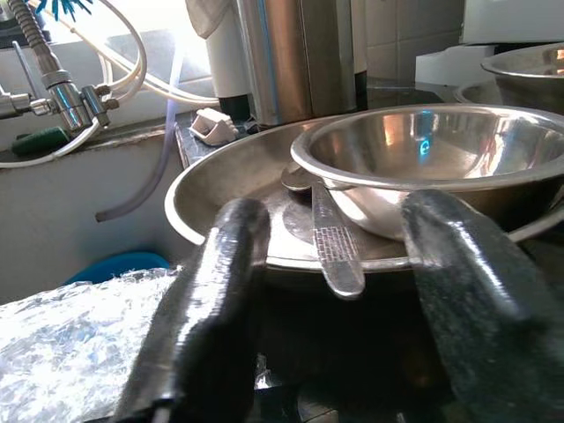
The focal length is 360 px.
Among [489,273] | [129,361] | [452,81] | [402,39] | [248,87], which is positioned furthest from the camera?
[402,39]

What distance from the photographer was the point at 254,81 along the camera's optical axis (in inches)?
13.74

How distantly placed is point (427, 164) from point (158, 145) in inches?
16.14

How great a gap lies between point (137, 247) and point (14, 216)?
166 mm

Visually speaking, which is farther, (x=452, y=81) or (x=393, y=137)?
(x=452, y=81)

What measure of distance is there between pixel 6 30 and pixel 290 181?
18.96 inches

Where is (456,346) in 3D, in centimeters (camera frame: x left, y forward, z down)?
(-3.4, 6.7, 2.7)

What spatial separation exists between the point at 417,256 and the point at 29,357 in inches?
4.46

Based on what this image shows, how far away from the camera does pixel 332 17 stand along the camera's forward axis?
12.70 inches

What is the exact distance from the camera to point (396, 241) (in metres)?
0.158

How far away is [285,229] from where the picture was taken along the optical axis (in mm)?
186

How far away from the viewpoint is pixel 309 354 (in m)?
0.117

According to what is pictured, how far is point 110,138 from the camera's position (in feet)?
1.596

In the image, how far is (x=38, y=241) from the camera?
0.504m

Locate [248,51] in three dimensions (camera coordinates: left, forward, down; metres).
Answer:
(0.031, 0.343, -0.152)

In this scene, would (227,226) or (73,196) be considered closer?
(227,226)

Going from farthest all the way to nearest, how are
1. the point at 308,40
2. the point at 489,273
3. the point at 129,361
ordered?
the point at 308,40 > the point at 129,361 > the point at 489,273

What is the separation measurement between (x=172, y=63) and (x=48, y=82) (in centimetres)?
20.7

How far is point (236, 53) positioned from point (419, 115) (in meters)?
0.274

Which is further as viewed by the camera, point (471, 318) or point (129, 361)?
point (129, 361)

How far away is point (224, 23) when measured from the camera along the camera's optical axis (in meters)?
0.388

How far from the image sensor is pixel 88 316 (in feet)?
0.369

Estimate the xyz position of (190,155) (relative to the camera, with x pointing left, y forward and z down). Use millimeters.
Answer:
(90, 350, -51)
